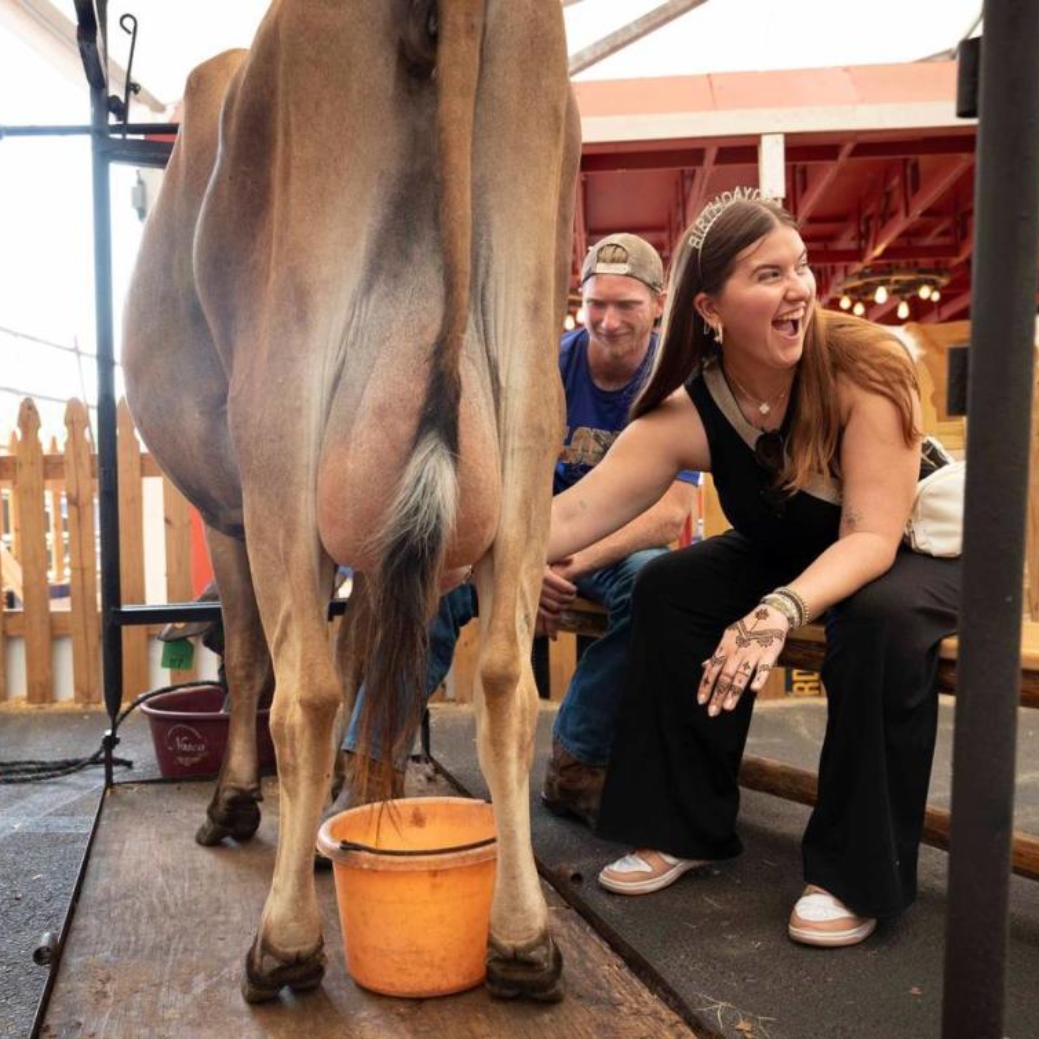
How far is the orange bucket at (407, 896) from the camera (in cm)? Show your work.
Edges: (407, 797), (407, 998)
Real span ≈ 30.7 cm
Span in the image = 998 - 797 = 201 px
Focal length ≈ 1070 px
Depth = focal length · real span / span in the image = 1070 · 30.7 / 201 = 163.4 cm
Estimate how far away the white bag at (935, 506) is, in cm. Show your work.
Edges: (944, 454), (939, 557)
Real span ≈ 22.7 cm
Span in the image = √((944 - 939)² + (557 - 454)²) = 103 px
Depth = focal length · real span / span in the image = 1070 · 22.7 / 103 = 235.8 cm
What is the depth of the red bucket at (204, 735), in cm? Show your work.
Edges: (141, 712), (268, 712)
Real span ≈ 35.5 cm
Span in the image = 268 - 141 = 127 px
Depth = focal length · real span / span in the image = 1070 · 35.5 / 127 = 299.1 cm
